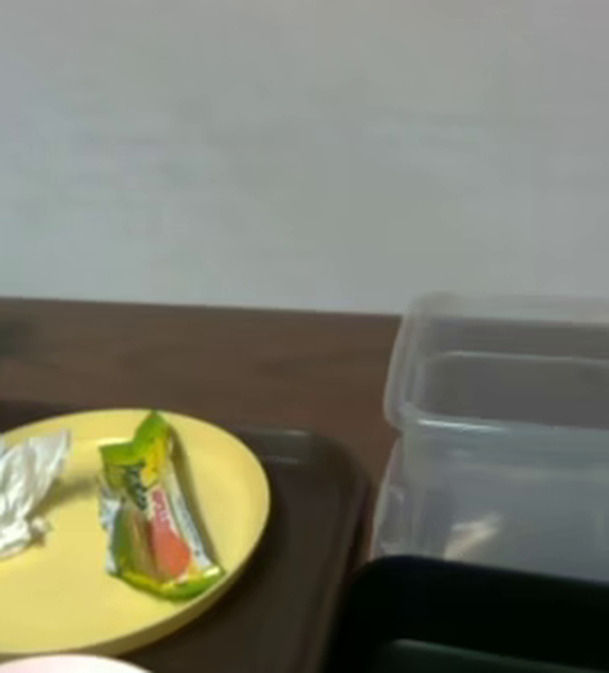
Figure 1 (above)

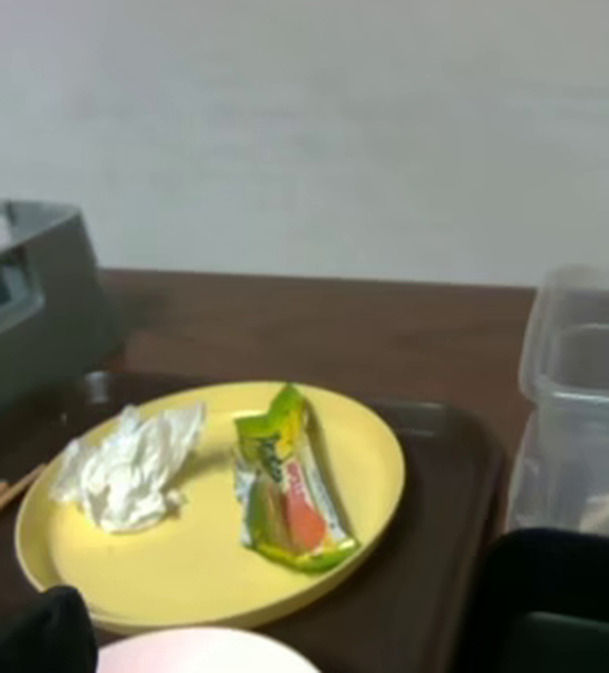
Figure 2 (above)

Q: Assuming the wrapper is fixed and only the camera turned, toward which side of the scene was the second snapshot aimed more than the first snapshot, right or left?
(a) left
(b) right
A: a
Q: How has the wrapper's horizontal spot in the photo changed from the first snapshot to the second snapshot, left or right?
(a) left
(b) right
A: b
